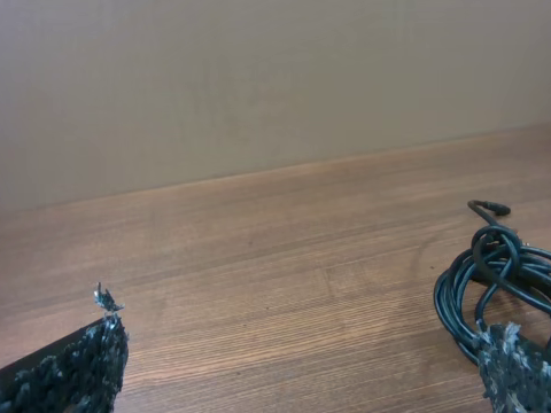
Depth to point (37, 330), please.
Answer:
Roughly 14.7 inches from the viewpoint.
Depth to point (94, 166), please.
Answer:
Roughly 23.9 inches from the viewpoint.
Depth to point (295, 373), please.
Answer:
Roughly 11.1 inches from the viewpoint.
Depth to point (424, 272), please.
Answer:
Roughly 13.9 inches from the viewpoint.
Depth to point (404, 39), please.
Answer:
Roughly 21.6 inches from the viewpoint.
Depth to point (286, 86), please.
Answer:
Roughly 22.5 inches from the viewpoint.
